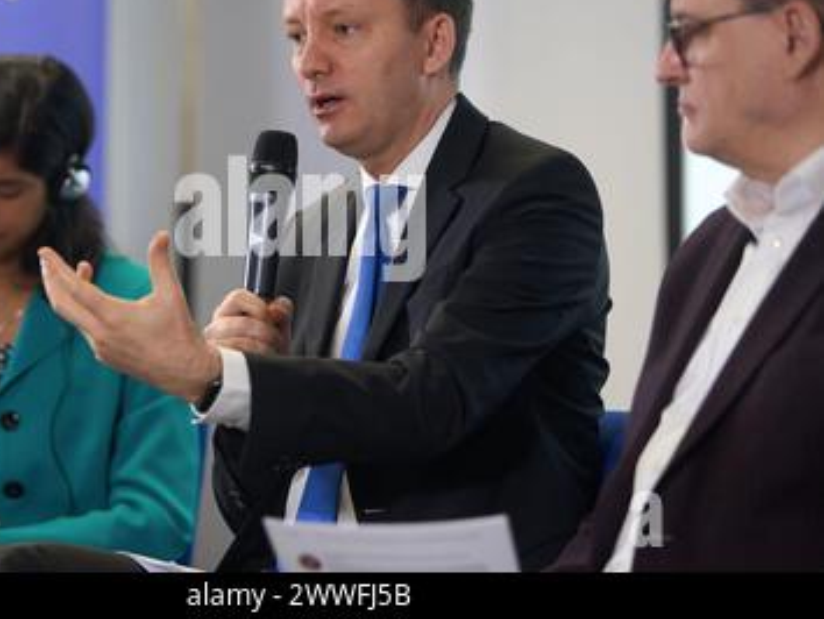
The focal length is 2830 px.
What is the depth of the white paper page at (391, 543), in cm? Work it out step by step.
Edge pixels: (270, 543), (515, 545)
Physical size ≈ 18.2 cm
Size in the image = sqrt((515 - 270)^2 + (545 - 543)^2) = 245 px
Distance from the camera = focal length * physical size / size in the image = 2830 * 18.2 / 245 = 210.2 cm
